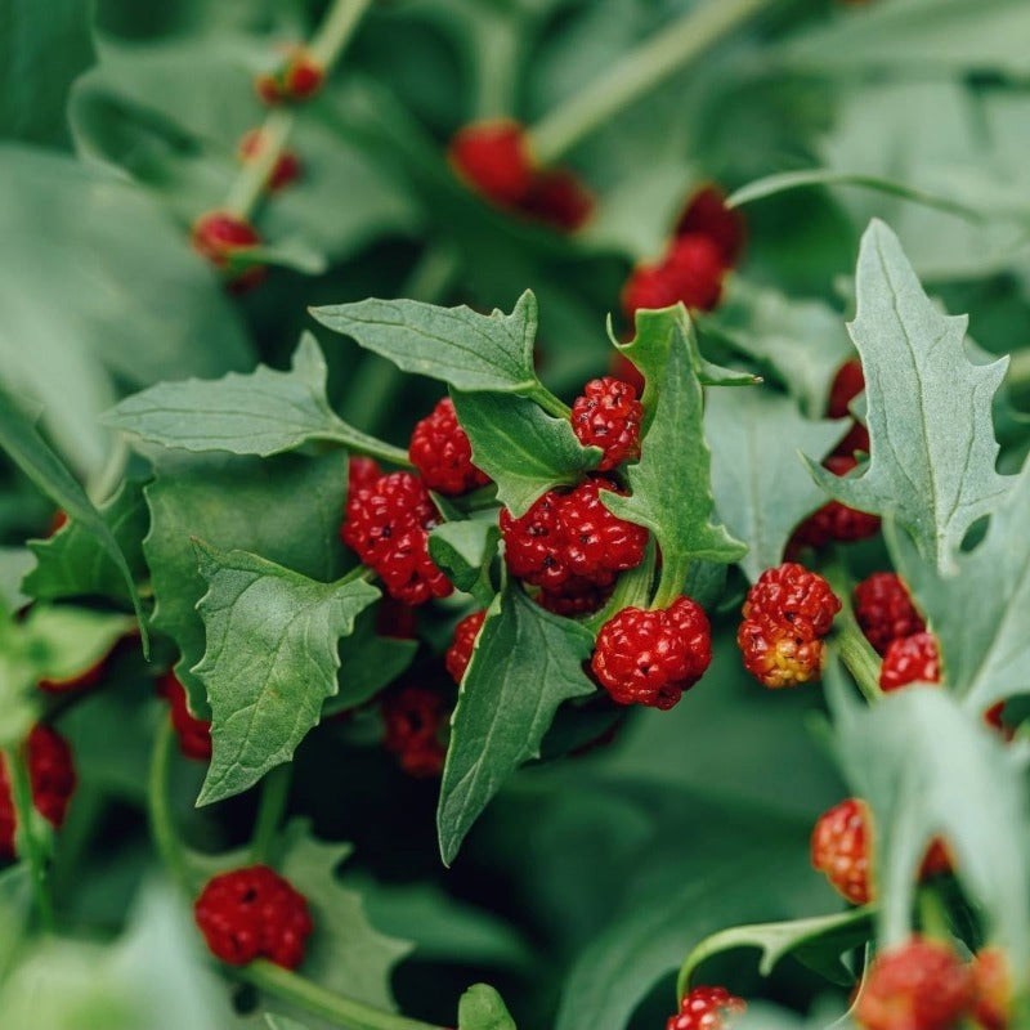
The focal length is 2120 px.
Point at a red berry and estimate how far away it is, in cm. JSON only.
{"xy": [571, 540], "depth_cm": 21.3}
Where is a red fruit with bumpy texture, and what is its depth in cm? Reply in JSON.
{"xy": [397, 536], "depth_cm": 22.3}
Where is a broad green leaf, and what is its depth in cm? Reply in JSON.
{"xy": [919, 408], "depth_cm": 21.5}
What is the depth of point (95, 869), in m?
0.31
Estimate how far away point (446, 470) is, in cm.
22.3
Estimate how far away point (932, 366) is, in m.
0.22
